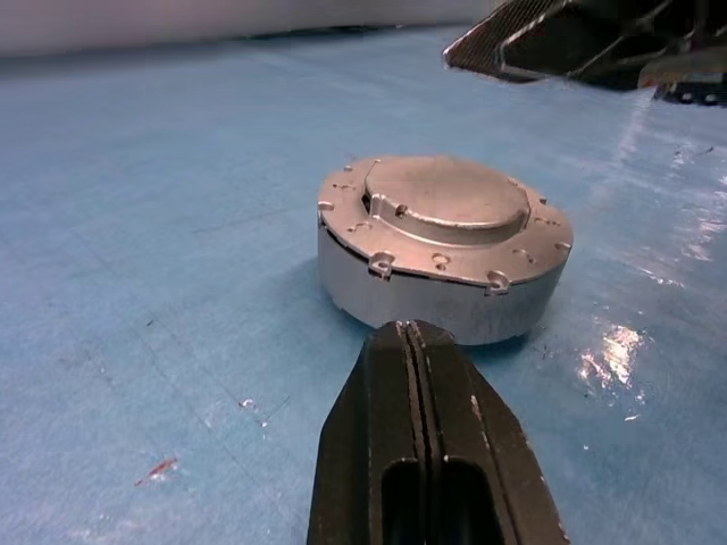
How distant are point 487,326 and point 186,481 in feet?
0.33

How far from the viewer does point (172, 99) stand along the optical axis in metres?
0.37

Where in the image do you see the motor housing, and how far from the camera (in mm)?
[443, 296], 140 mm

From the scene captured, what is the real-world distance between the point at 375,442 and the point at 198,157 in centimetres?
26.4

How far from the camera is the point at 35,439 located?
120 mm

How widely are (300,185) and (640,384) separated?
0.19 meters

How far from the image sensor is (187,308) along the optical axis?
0.17 metres

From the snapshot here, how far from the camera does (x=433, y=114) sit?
1.257 feet

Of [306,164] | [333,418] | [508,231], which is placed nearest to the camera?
[333,418]

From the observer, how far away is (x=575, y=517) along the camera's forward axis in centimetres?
11.3

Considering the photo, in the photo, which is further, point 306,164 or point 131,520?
point 306,164

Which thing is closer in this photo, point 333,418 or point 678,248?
point 333,418

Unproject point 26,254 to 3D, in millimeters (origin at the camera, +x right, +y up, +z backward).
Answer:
(-145, 9, -188)

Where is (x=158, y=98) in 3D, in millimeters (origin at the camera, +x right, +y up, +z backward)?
(-175, 150, -373)

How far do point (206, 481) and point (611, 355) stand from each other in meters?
0.14

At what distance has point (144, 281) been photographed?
7.05 inches

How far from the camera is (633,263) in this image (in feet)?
0.70

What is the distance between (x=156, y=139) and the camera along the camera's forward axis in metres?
0.30
